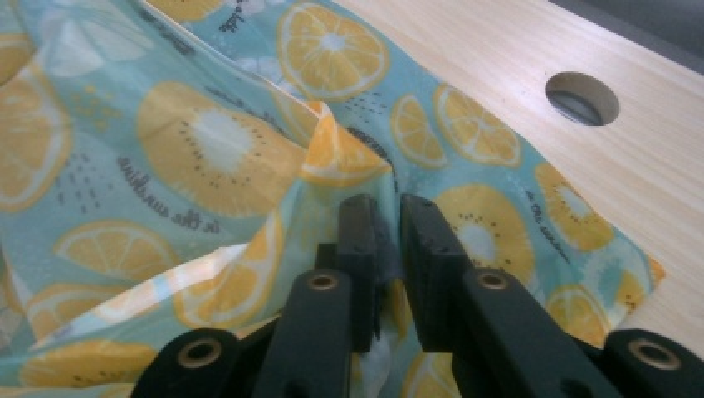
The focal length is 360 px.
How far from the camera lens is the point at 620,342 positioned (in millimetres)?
57

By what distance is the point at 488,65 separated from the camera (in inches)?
10.30

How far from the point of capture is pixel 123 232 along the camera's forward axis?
5.76 inches

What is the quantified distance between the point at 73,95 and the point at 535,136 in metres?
0.26

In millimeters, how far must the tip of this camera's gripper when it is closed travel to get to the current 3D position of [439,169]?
66

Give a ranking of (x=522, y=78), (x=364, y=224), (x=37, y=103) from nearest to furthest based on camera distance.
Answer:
(x=364, y=224) < (x=37, y=103) < (x=522, y=78)

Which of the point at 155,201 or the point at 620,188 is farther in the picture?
the point at 620,188

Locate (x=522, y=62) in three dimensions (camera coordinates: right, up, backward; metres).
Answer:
(0.126, 0.101, -0.264)

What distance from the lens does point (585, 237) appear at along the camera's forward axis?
158 mm

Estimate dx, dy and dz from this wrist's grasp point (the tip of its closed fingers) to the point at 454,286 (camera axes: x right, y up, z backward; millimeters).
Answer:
(12, -11, 38)

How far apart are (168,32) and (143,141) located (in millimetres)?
59

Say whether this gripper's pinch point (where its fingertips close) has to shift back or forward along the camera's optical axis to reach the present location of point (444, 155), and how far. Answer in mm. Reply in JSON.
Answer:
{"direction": "forward", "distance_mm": 57}

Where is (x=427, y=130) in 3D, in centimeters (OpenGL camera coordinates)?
(3.6, 3.3, -17.1)

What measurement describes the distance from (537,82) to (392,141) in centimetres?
15.5

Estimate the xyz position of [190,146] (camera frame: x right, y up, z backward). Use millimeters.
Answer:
(-72, 23, -161)

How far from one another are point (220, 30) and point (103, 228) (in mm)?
109

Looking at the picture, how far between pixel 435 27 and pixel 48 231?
0.27 meters

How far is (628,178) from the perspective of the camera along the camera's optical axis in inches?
8.60

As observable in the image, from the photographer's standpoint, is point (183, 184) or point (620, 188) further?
point (620, 188)

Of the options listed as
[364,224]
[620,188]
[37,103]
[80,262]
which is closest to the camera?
[364,224]

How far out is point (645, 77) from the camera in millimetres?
263

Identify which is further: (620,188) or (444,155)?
(620,188)

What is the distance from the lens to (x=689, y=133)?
238mm

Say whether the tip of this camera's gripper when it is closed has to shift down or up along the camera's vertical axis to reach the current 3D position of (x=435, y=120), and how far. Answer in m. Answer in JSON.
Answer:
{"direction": "up", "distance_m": 0.044}

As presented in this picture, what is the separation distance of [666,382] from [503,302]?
0.02 metres

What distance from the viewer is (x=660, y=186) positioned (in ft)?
0.71

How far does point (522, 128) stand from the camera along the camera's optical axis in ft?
0.77
